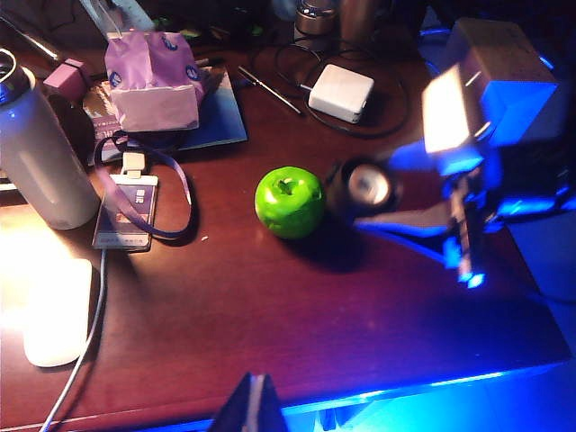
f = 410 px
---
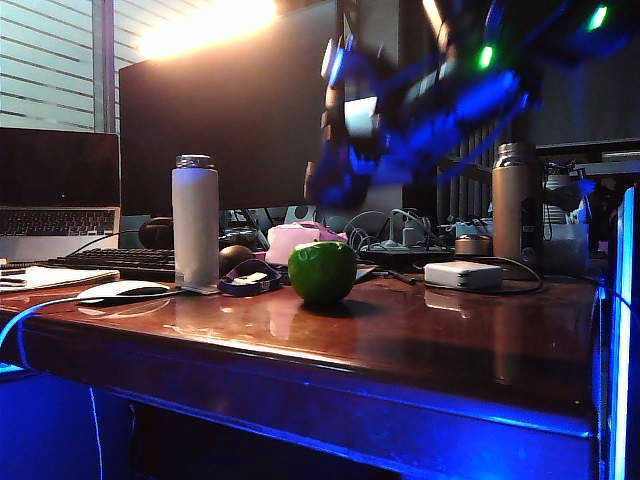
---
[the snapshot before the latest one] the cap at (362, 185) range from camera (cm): 35
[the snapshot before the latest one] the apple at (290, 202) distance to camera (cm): 44
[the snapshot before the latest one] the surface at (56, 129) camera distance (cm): 38
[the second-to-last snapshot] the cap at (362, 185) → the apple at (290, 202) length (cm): 11
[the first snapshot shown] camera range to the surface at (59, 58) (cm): 62
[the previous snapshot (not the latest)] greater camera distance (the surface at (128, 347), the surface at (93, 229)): surface at (93, 229)
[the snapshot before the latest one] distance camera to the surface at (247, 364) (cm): 41
